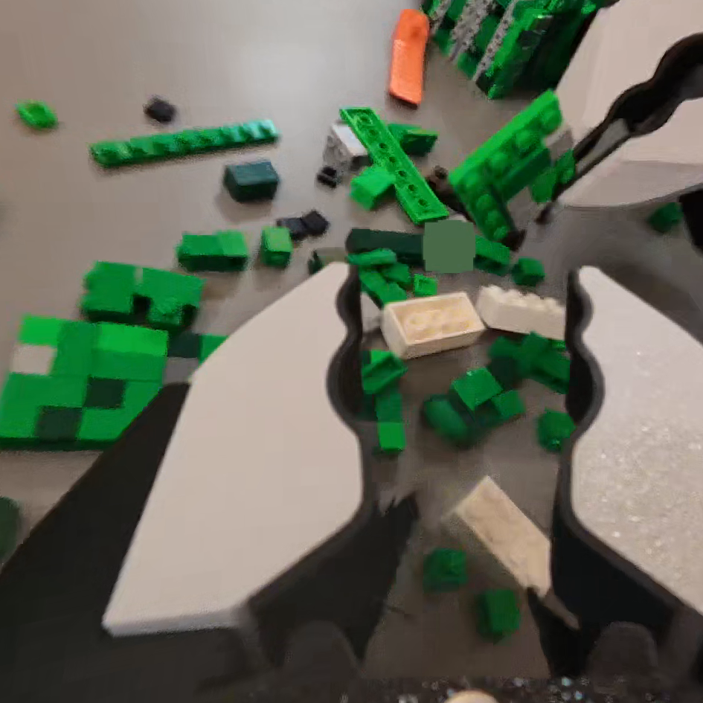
farther from camera (pixel column 492, row 56 vs pixel column 431, row 327)	pixel column 492, row 56
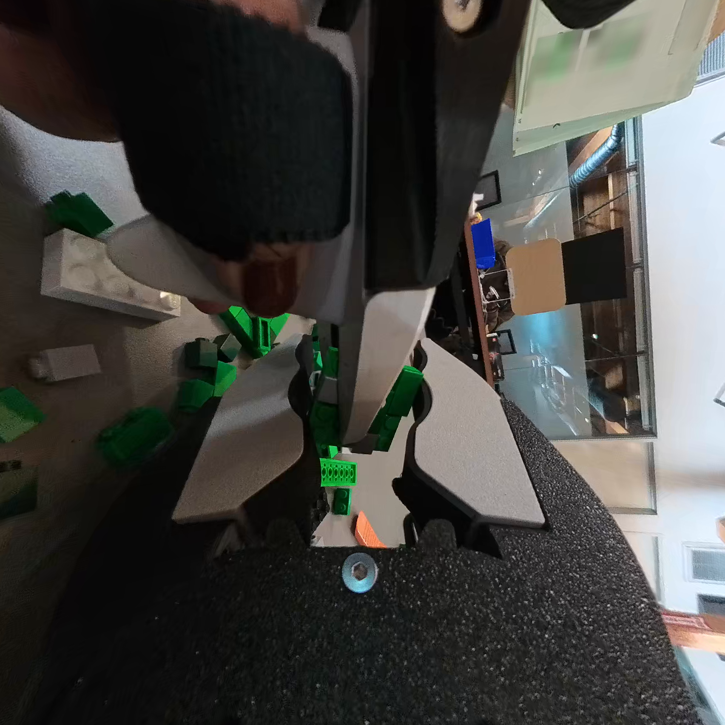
farther from camera (pixel column 491, row 458 vs pixel column 524, row 213)	pixel column 524, row 213
